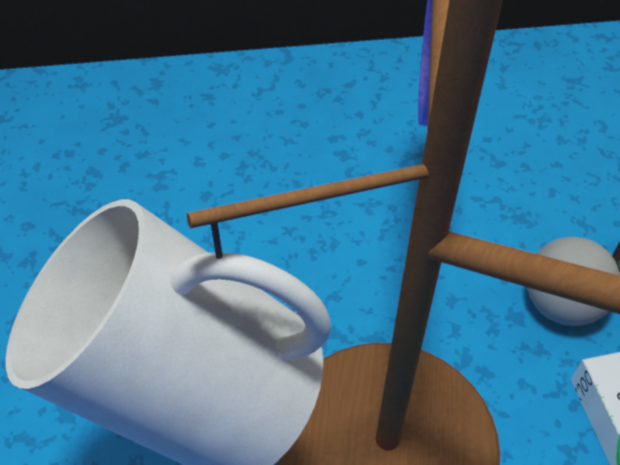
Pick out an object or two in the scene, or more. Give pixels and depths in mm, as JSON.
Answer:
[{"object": "mug", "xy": [170, 341], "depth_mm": 276}]

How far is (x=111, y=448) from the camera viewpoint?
494mm

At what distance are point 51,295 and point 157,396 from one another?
0.08m

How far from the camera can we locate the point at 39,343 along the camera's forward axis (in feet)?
1.04

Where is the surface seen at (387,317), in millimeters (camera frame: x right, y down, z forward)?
(57, 62, 554)

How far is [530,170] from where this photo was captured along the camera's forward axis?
642 millimetres

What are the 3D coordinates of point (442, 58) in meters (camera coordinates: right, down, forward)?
(0.042, -0.055, 0.240)

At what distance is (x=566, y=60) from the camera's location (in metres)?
0.73

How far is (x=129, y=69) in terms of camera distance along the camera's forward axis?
0.72 m

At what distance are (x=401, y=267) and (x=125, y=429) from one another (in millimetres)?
323

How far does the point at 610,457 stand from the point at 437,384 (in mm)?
117

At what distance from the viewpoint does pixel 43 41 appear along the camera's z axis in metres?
0.98

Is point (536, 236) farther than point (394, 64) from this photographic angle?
No

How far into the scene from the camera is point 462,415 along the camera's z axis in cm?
49.3

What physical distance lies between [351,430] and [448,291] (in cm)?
13.9

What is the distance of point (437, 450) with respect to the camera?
0.48 m

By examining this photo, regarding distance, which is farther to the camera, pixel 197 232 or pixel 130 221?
pixel 197 232

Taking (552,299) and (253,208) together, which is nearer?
(253,208)
